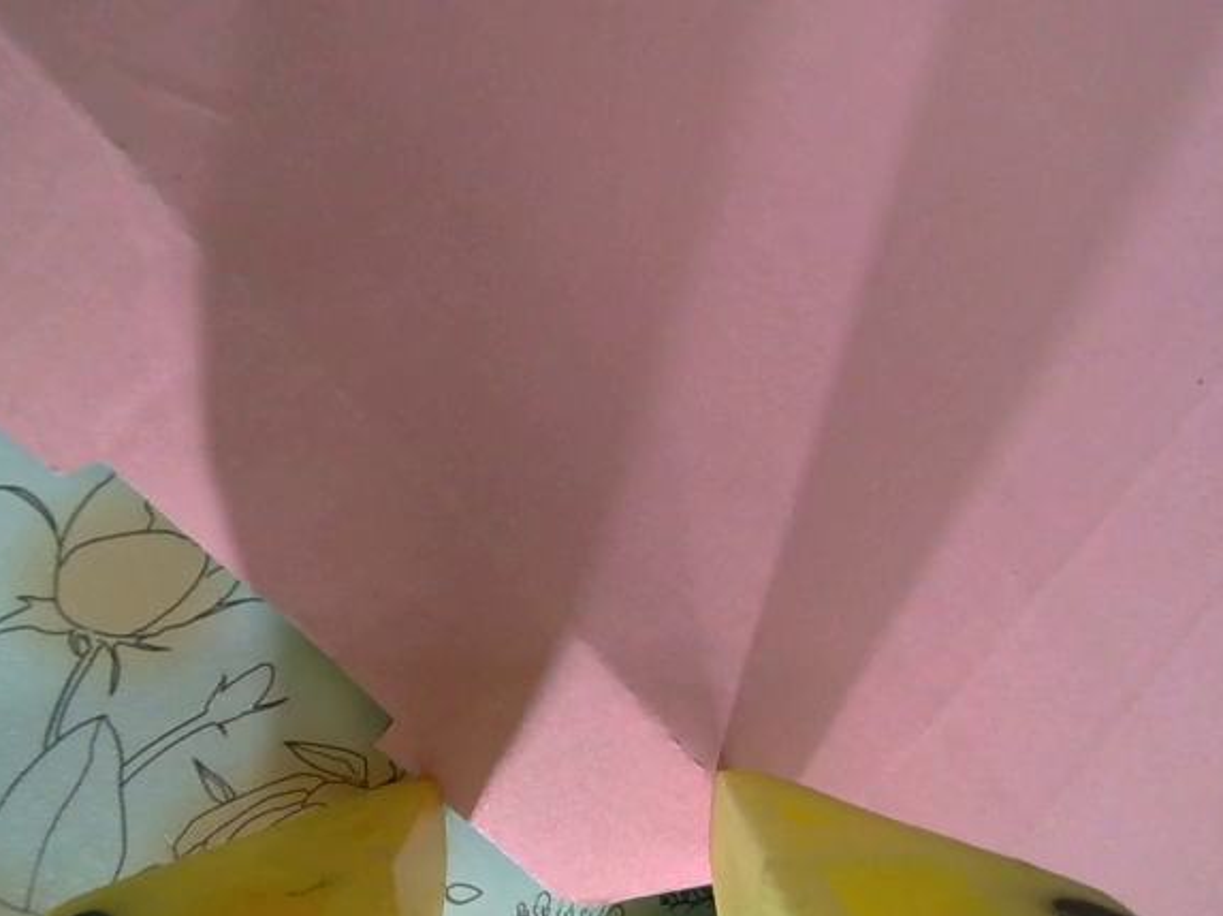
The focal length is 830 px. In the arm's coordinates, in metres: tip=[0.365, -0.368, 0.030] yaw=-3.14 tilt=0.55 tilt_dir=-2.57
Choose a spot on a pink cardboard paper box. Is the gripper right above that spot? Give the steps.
Pink cardboard paper box: pixel (692, 385)
Spot straight below the gripper: (558, 797)
Gap right in the image ≈ 0.015 m
Gap up in the image ≈ 0.048 m
Image right, in the arm's axes = (cos(yaw), sin(yaw)) = (cos(-3.14), sin(-3.14)) = (-1.000, -0.002)
Image up, in the arm's axes = (-sin(yaw), cos(yaw)) = (0.002, -1.000)
Move = gap right * image right + gap up * image up = 0.015 * (-1.000, -0.002) + 0.048 * (0.002, -1.000) = (-0.015, -0.048) m
New position = tip + move = (0.365, -0.368) + (-0.015, -0.048) = (0.350, -0.416) m
Distance to move = sqrt((-0.015)^2 + (-0.048)^2) = 0.050 m
Lined up (within 0.02 m)? 0.050 >= 0.02, so no
